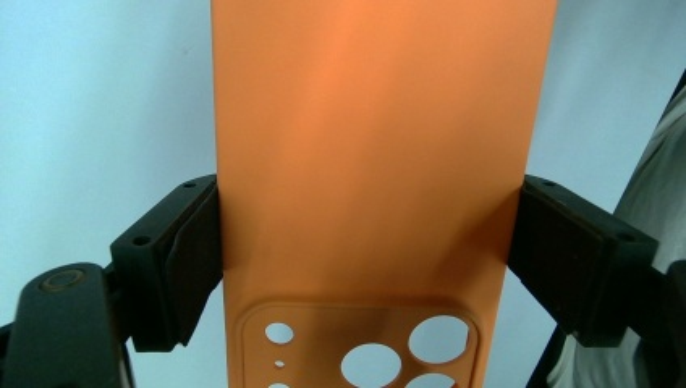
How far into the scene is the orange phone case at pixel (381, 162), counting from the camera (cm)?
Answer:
approx. 8.0 cm
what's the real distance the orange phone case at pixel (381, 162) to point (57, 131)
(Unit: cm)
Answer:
approx. 18.1 cm
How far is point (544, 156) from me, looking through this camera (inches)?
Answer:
approx. 8.1 in
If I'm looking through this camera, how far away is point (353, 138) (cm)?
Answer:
approx. 7.8 cm
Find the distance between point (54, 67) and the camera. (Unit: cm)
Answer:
approx. 16.9 cm
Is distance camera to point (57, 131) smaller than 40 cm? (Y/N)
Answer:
Y
